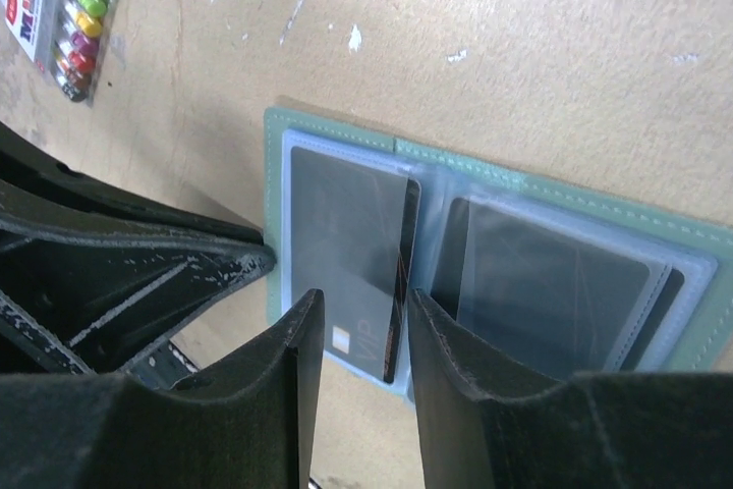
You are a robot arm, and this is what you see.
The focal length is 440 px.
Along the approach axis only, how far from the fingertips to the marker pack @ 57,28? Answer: Approximately 15.2 centimetres.
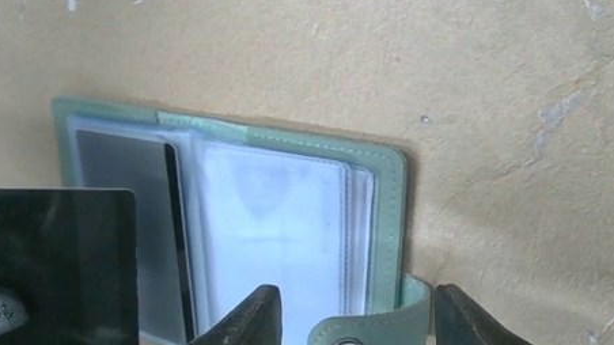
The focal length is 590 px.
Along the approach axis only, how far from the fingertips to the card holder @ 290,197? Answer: Approximately 4.9 centimetres.
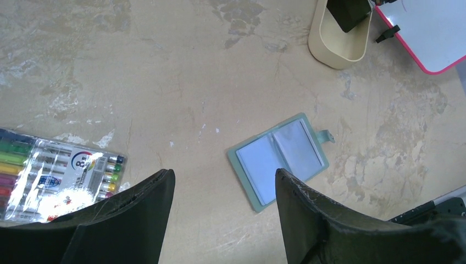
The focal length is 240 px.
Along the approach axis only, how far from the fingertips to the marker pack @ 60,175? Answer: Approximately 7.1 centimetres.
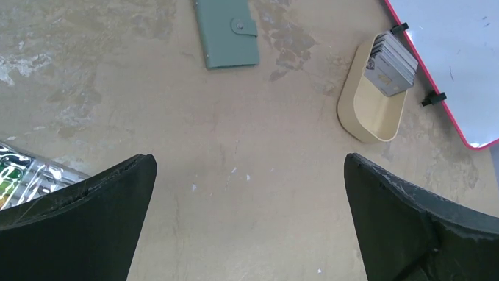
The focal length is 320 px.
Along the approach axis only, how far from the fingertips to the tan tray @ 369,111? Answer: Approximately 27.5 centimetres.
